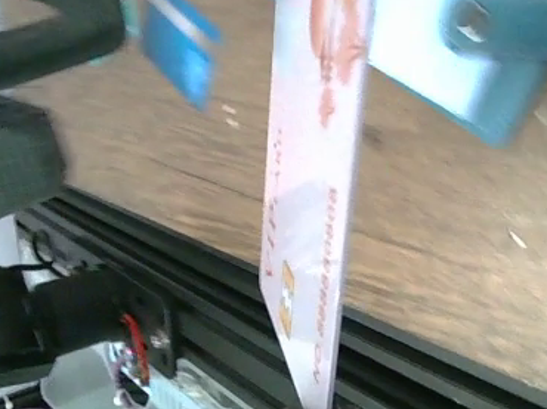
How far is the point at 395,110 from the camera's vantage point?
9.69 inches

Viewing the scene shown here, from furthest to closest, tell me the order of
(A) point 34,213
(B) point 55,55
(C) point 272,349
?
(A) point 34,213 → (C) point 272,349 → (B) point 55,55

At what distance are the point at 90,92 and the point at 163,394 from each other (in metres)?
0.26

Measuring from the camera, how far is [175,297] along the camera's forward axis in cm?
43.6

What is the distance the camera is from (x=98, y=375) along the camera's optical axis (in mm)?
612

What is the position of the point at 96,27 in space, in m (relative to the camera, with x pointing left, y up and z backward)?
(0.039, 0.040, -0.134)

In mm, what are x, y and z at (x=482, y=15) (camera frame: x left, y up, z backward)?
(-66, 60, -180)

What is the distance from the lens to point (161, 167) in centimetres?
41.9

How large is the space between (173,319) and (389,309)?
213 millimetres

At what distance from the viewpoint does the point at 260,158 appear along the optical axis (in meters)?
0.33

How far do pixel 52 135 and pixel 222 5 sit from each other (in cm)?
25.1

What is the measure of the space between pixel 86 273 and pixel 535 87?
39.8cm

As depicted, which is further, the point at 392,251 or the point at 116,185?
the point at 116,185

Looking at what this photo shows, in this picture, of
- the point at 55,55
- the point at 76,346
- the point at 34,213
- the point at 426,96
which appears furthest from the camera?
the point at 34,213

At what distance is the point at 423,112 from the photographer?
235 mm

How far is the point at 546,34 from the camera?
0.565 feet

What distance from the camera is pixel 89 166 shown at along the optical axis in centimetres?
52.4

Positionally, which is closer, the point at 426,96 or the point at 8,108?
the point at 8,108

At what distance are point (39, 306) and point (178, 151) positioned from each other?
0.17 meters

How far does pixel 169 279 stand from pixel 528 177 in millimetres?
300

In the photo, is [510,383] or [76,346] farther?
[76,346]

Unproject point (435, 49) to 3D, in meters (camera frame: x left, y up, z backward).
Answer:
(-0.059, 0.057, -0.210)

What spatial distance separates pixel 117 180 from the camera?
1.582 ft
